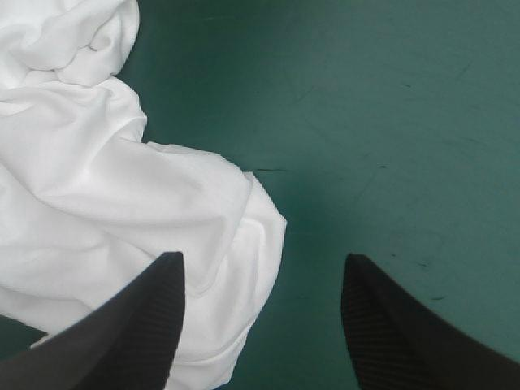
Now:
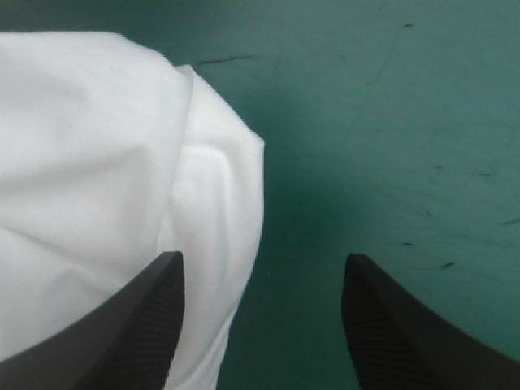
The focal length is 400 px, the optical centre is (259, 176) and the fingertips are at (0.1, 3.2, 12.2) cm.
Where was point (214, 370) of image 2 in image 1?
[234, 356]
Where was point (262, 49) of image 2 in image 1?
[294, 167]
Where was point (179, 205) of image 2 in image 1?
[233, 250]
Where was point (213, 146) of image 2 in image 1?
[258, 220]
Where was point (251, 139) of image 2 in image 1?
[279, 219]
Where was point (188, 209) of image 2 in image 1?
[238, 253]
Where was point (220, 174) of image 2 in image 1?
[259, 236]
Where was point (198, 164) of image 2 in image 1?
[248, 229]
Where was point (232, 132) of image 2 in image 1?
[270, 214]
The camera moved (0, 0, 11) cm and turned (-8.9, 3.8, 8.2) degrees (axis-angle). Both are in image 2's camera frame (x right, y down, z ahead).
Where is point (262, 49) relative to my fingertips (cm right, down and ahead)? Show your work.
In image 1: (294, 167)
Lens distortion: small
With the camera's turn undone = (294, 167) rotated by (8.9, -3.8, -8.2) degrees = (262, 101)
Shift in y = 101 − 49 = 52 px
Pixels from centre = 101 − 176 = -75 px
Depth = (focal length × move down − pixels from centre × move ahead) / shift = (400 × 0 − (-75) × 11) / 52 = (0 − (-825)) / 52 = 825 / 52 = 15.9 cm
Right of the camera = (x − centre x) × depth / focal length = (262 − 259) × 15.9 / 400 = 0.1 cm
Down from the camera = (y − centre y) × depth / focal length = (49 − 176) × 15.9 / 400 = -5.0 cm
From the fingertips = (right, down, depth) − fingertips = (0.1, -5.0, 15.9) − (0.1, 3.2, 12.2) = (0.0, -8.2, 3.7) cm
Would closing now pinch that exact spot? no
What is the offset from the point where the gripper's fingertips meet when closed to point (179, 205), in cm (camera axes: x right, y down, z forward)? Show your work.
In image 1: (233, 250)
Lens distortion: small
With the camera's turn undone = (233, 250) rotated by (8.9, -3.8, -8.2) degrees = (213, 192)
Shift in x = 213 − 179 = 34 px
Pixels from centre = 213 − 259 = -46 px
Depth = (focal length × move right − pixels from centre × move ahead) / shift = (400 × 0 − (-46) × 11) / 34 = (0 − (-506)) / 34 = 506 / 34 = 14.9 cm
Right of the camera = (x − centre x) × depth / focal length = (179 − 259) × 14.9 / 400 = -3.0 cm
Down from the camera = (y − centre y) × depth / focal length = (205 − 176) × 14.9 / 400 = 1.1 cm
From the fingertips = (right, down, depth) − fingertips = (-3.0, 1.1, 14.9) − (0.1, 3.2, 12.2) = (-3.1, -2.1, 2.7) cm
Would closing now pinch that exact spot? no
